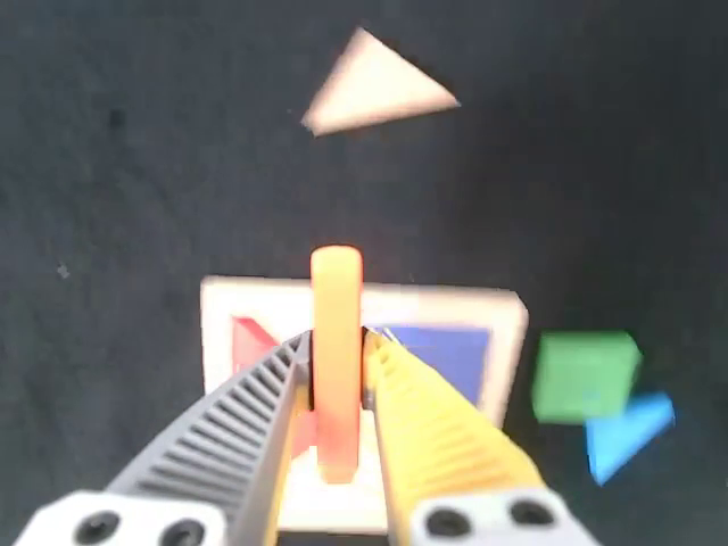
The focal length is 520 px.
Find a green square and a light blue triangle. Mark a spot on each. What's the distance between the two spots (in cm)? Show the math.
Green square: at (585, 369), depth ≈ 20.6 cm
Light blue triangle: at (615, 438), depth ≈ 22.3 cm
Difference in the image plane ≈ 3.9 cm
Depth difference = 22.3 - 20.6 = 1.7 cm
Straight-line distance = √(difference in the image plane² + depth difference²) = √(3.9² + 1.7²) = 4.3 cm
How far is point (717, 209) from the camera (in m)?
0.189
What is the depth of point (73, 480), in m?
0.240
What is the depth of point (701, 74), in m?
0.170
